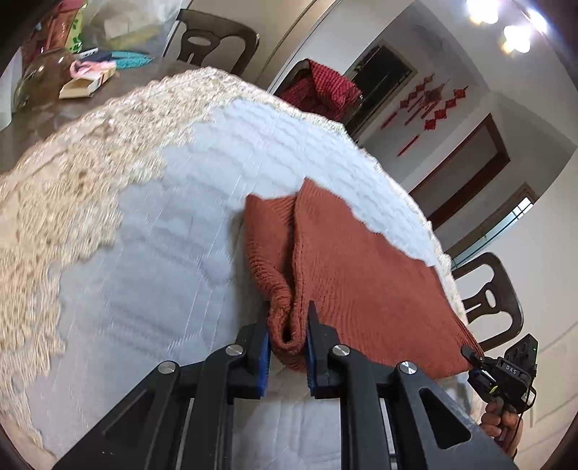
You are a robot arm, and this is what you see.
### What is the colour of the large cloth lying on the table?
Reddish brown

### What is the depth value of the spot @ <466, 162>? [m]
Around 2.083 m.

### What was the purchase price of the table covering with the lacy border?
The price of the table covering cannot be determined from the photo.

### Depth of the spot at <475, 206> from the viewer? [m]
I'd say 2.133 m.

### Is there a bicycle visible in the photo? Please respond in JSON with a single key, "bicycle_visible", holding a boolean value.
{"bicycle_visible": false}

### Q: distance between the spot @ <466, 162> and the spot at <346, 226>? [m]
About 3.181 m.

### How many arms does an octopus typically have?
Eight arms

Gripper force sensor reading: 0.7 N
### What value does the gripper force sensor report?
0.7 N

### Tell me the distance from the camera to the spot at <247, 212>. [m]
About 0.173 m.

